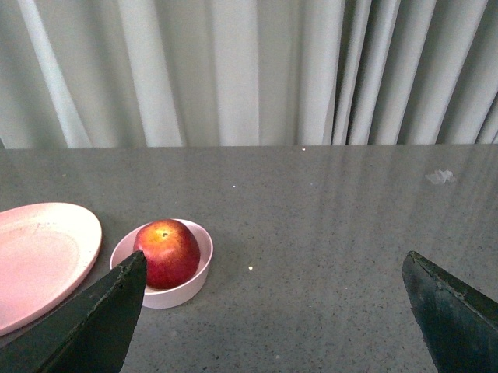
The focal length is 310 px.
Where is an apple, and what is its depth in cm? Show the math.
Pixel: (168, 245)
Edge pixels: (155, 221), (181, 284)
Size in pixels = √((181 − 155)² + (284 − 221)²) = 68 px
True size ≈ 8.1 cm
Distance = focal length × true size / size in pixels = 310 × 8.1 / 68 = 36.9 cm
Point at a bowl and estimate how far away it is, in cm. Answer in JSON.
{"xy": [156, 298], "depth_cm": 33.8}
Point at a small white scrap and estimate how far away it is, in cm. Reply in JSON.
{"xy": [440, 176], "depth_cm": 60.5}
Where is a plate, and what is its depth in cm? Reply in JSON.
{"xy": [49, 240], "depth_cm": 45.2}
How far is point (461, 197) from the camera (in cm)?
53.9
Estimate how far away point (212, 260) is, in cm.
41.7
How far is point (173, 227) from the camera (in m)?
0.365
